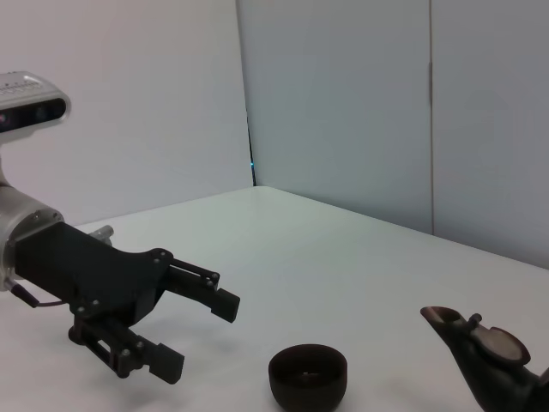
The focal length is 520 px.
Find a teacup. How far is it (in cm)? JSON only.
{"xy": [308, 373], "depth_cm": 36.2}
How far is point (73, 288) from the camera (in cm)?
32.8
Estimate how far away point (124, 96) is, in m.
0.794
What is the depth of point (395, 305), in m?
0.467
